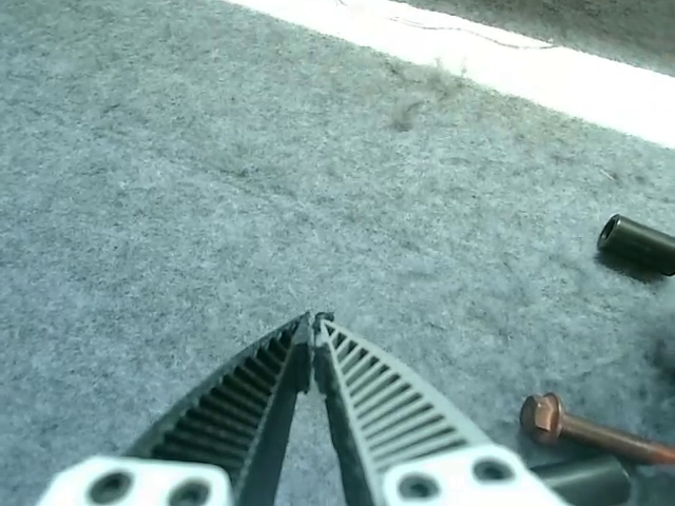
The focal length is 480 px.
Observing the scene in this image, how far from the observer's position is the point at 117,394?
0.630ft

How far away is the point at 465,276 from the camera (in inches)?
8.83

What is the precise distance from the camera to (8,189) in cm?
24.0

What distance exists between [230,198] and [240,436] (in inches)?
6.74

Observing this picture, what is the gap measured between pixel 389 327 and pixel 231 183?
0.11 metres

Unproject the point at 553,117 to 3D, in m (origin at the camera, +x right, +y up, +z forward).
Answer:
(0.126, 0.079, 0.280)

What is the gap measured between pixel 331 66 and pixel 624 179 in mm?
180

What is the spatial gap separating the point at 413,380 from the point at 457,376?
10.9 centimetres

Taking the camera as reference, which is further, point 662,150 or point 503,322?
point 662,150

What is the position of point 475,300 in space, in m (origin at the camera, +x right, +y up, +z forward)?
(0.063, -0.022, 0.218)

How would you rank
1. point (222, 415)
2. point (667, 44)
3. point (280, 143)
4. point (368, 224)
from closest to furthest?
point (222, 415) → point (368, 224) → point (280, 143) → point (667, 44)

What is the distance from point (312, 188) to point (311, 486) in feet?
0.46

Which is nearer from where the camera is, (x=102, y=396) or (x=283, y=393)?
(x=283, y=393)

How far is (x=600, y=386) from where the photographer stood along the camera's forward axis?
0.660 ft

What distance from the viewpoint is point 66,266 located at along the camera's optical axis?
220mm

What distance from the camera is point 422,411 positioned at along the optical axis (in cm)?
9.1

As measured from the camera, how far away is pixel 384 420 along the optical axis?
91mm

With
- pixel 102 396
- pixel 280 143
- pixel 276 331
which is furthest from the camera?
pixel 280 143

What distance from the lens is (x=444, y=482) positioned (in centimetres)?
7.2

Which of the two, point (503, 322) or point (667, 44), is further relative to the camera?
point (667, 44)

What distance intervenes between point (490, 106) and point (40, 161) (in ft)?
0.82

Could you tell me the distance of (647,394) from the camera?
0.657 ft

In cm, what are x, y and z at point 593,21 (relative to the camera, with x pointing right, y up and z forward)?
(17.6, 16.0, 32.9)
